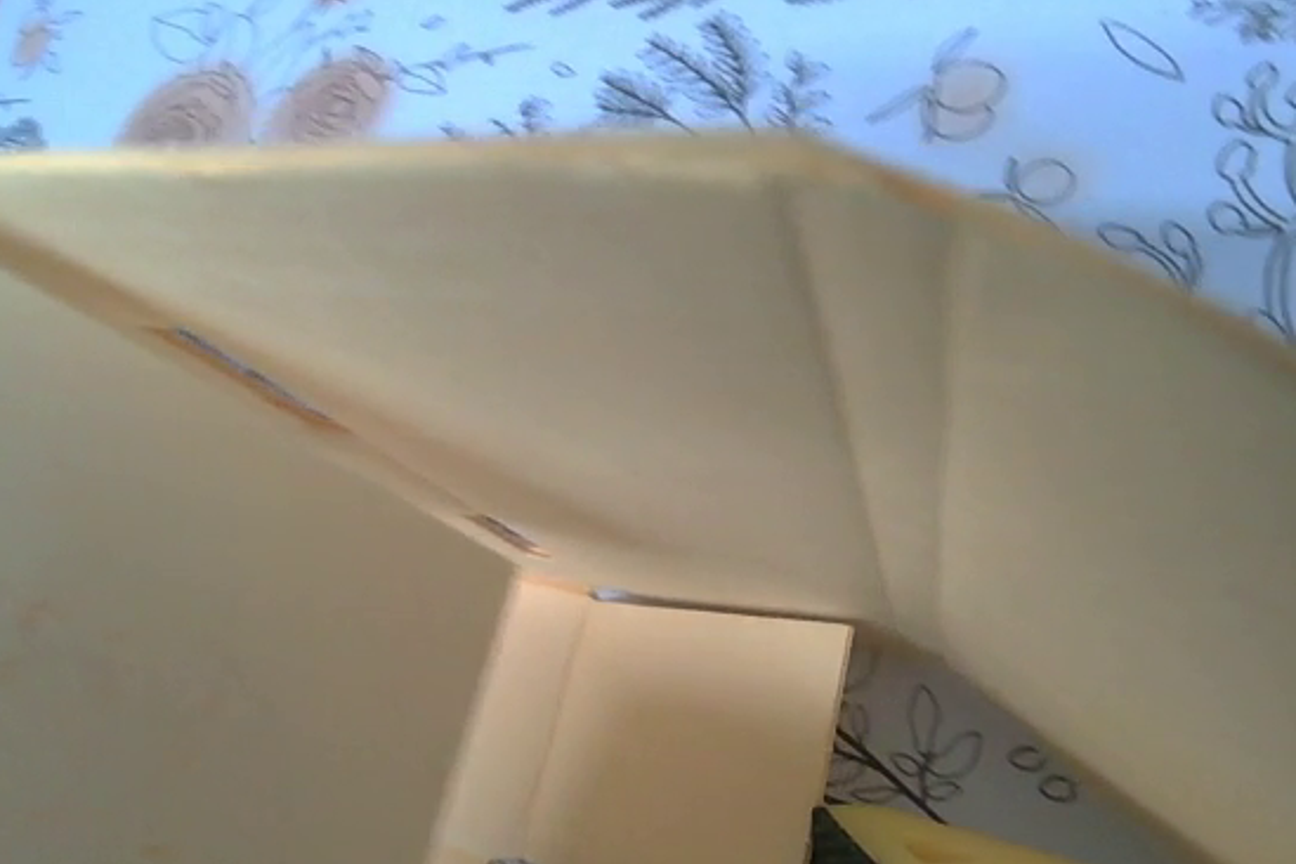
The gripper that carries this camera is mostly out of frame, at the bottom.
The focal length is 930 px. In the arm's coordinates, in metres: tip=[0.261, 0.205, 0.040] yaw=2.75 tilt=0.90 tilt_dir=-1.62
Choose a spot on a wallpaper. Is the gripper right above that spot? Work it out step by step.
Wallpaper: at (1098, 86)
Spot straight below the gripper: (629, 859)
Gap right in the picture ≈ 0.072 m
Gap up in the picture ≈ 0.097 m
Picture right, in the arm's axes = (cos(yaw), sin(yaw)) = (cos(2.75), sin(2.75)) = (-0.924, 0.382)
Picture up, in the arm's axes = (-sin(yaw), cos(yaw)) = (-0.382, -0.924)
Move = gap right × picture right + gap up × picture up = 0.072 × (-0.924, 0.382) + 0.097 × (-0.382, -0.924) = (-0.104, -0.062) m
New position = tip + move = (0.261, 0.205) + (-0.104, -0.062) = (0.157, 0.143) m
Length of the move = √((-0.104)² + (-0.062)²) = 0.121 m
Lined up (within 0.02 m)? 0.121 ≥ 0.02, so no
